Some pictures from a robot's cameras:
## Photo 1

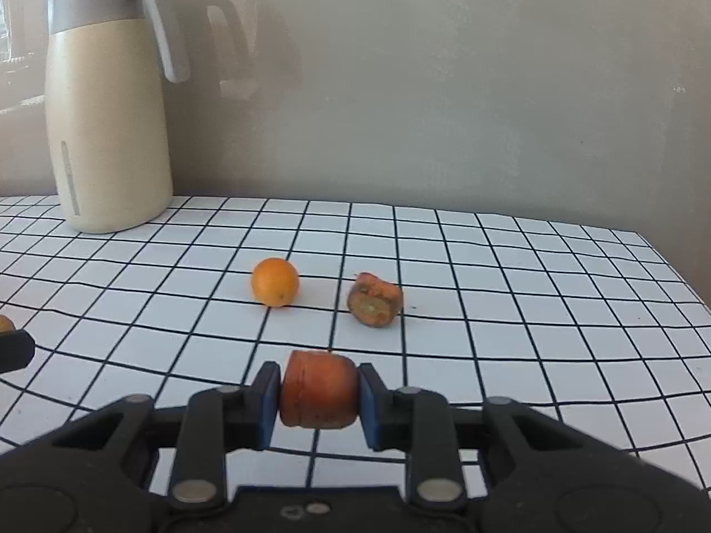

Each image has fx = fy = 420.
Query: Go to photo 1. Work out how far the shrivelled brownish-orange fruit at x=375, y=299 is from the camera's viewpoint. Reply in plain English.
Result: The depth is 26.0 centimeters.
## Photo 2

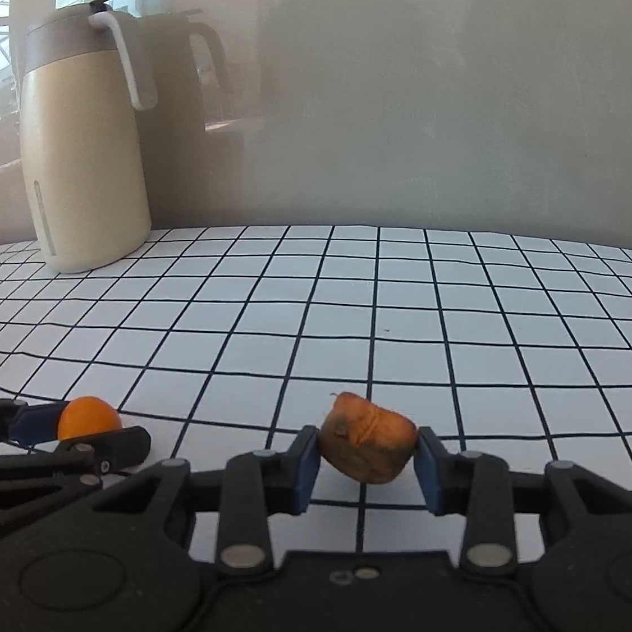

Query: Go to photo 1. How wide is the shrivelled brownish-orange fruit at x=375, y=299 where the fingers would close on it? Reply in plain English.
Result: Looks like 3.5 centimeters.
